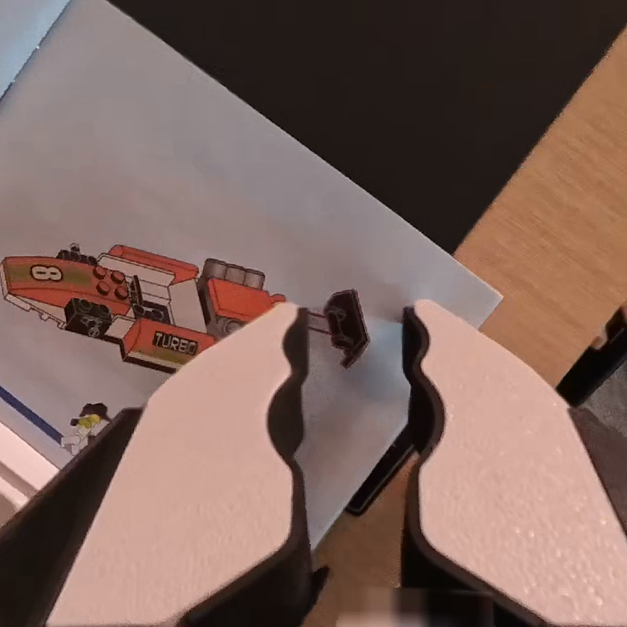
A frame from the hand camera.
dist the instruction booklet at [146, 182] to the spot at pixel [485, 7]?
Approximately 9.4 cm.
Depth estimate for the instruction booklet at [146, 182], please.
The instruction booklet at [146, 182] sits about 15.0 cm away.
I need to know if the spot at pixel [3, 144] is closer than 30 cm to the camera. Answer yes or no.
yes
